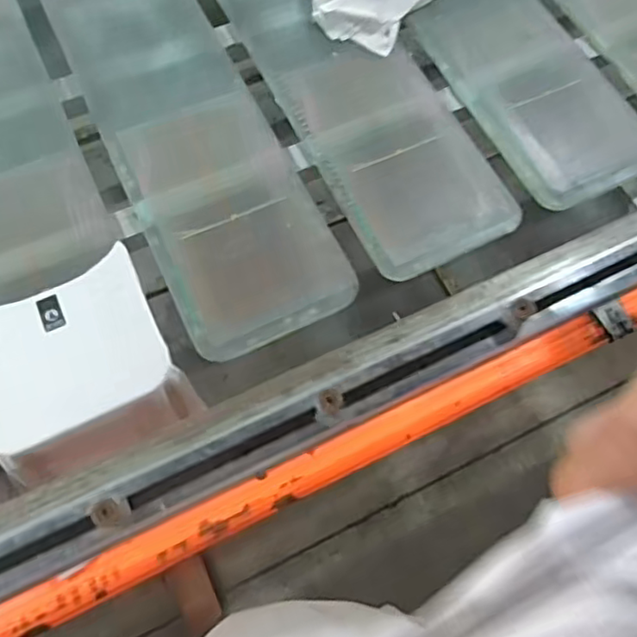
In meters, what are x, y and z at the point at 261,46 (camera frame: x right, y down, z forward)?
(-0.078, -0.374, 0.844)

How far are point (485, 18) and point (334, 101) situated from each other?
0.266 m

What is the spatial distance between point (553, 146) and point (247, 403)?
0.518m

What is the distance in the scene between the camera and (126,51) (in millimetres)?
822

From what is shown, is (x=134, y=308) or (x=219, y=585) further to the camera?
(x=219, y=585)

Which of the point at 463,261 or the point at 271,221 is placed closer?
the point at 271,221

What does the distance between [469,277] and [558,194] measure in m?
0.711

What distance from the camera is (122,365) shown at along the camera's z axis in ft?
2.265

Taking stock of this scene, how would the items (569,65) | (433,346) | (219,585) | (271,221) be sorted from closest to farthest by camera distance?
(433,346) < (271,221) < (569,65) < (219,585)

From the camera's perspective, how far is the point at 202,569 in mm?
1272

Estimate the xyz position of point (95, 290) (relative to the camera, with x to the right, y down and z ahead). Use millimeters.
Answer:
(-252, -32, 708)

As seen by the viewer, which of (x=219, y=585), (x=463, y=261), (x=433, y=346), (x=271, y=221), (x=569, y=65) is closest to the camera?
(x=433, y=346)

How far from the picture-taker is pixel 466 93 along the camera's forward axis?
844 mm

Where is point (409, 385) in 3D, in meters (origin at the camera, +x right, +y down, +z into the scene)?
(0.095, 0.069, 0.677)

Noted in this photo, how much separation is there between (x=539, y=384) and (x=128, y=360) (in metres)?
1.129

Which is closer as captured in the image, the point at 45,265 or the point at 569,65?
the point at 45,265

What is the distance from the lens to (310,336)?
1.542 meters

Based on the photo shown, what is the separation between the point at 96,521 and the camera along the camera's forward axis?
57.9 cm

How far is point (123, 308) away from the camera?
0.703m

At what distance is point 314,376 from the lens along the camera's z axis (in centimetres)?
70.0

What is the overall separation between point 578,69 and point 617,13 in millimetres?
138

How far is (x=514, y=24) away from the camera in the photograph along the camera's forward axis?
89.3 cm

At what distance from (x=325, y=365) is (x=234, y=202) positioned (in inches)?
9.03
